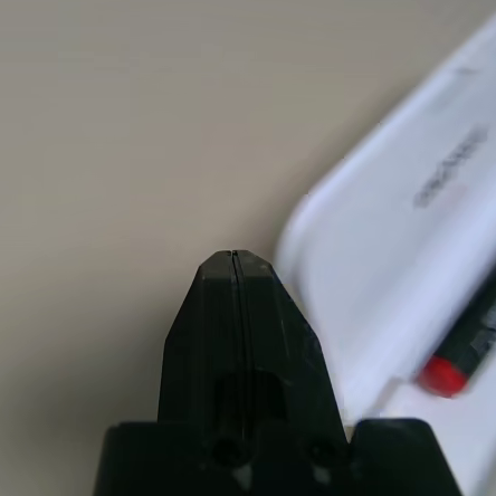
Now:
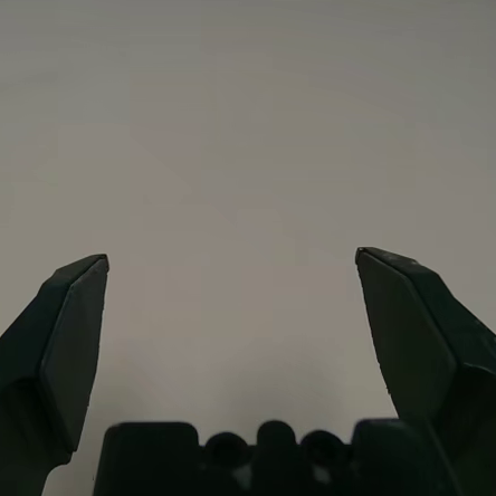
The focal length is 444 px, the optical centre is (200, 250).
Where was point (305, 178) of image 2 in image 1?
[111, 142]
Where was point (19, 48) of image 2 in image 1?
out of view
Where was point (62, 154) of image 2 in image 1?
out of view
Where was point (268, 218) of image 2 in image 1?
[62, 232]
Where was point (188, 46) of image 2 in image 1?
out of view
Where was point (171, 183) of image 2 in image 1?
out of view
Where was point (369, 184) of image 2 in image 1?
[201, 134]
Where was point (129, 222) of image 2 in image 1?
out of view
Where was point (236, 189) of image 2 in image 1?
[8, 187]
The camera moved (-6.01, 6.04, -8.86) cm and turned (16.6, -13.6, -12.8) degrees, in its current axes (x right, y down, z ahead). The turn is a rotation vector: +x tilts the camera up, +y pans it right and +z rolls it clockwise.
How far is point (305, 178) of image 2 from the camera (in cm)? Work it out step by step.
Match in image 1: (111, 142)
Lens distortion: small
With the camera's turn undone = (111, 142) rotated by (-16.6, 13.6, 12.8) degrees = (229, 268)
Disparity in y = 268 − 178 = 90 px
Pixels from centre = 268 − 250 = 18 px
Depth = (focal length × move down − pixels from centre × move ahead) ÷ disparity = (444 × 6.04 − 18 × (-8.86)) ÷ 90 = (2681.76 − (-159.48)) ÷ 90 = 2841.24 ÷ 90 = 31.6 cm
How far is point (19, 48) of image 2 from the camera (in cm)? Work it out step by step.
Match in image 1: out of view, so can't triangulate
Depth ≈ 47.1 cm
